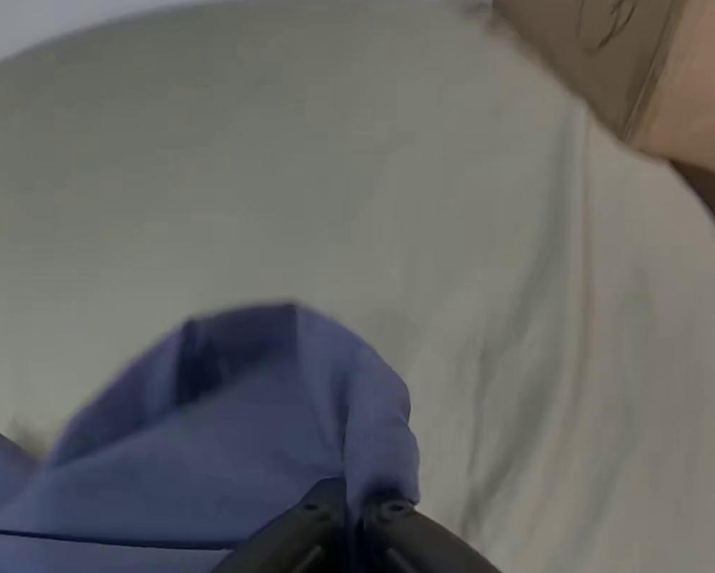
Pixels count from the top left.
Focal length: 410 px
Need the closer of the surface at (599,21) and the surface at (524,566) to the camera.
Answer:
surface at (524,566)
Say the depth of the surface at (529,78). (Unit: cm)
Answer:
42.6
Who's closer to the camera, the surface at (699,324) or the surface at (407,89)?
Answer:
surface at (699,324)
